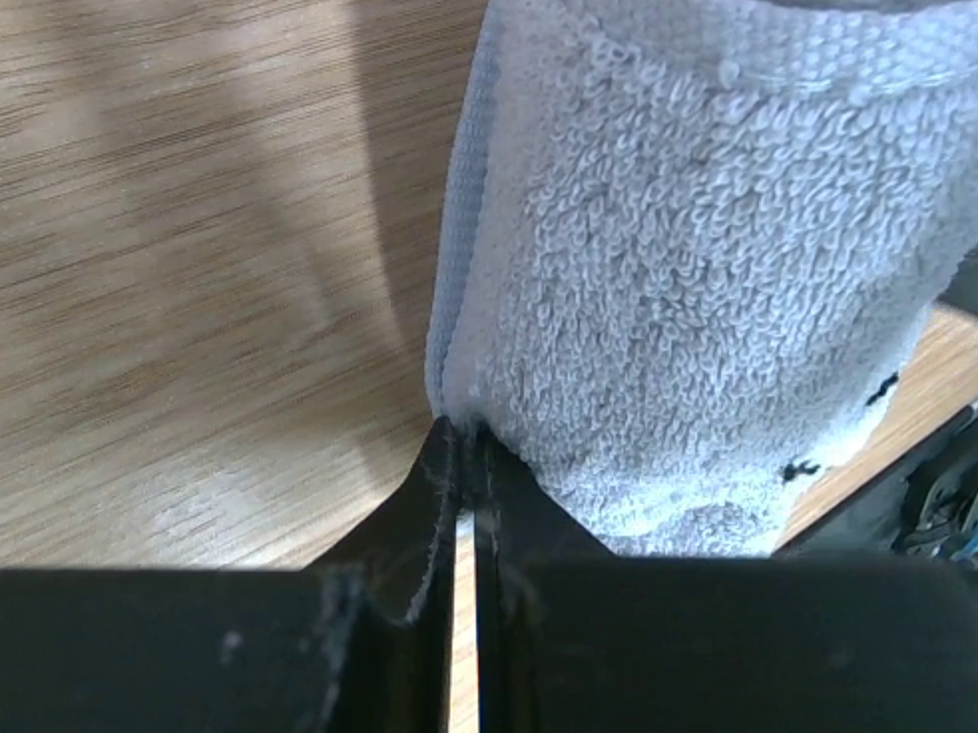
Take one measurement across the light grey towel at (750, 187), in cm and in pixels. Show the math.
Real size ≈ 7.2 cm
Endpoints: (462, 122), (977, 239)
Size in the image = √((977 - 462)² + (239 - 122)²) = 528 px
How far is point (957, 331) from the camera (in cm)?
29.6
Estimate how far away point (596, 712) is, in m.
0.033
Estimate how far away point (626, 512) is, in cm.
12.6
